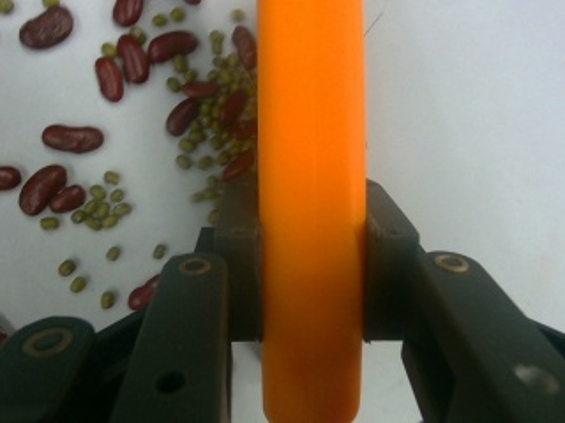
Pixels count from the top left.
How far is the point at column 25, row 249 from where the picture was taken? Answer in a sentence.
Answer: The point at column 25, row 249 appears at a camera distance of 118 mm.
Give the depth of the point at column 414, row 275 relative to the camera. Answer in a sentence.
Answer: Along the camera's viewing axis, the point at column 414, row 275 is 65 mm out.
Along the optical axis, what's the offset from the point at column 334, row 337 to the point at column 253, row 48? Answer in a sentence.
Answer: The point at column 253, row 48 is more remote from the camera than the point at column 334, row 337 by 75 mm.
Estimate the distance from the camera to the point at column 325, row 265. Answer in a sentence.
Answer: Relative to the camera, the point at column 325, row 265 sits at a depth of 64 mm.
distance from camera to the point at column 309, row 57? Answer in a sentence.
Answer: As far as I can tell, the point at column 309, row 57 is 63 mm from the camera.
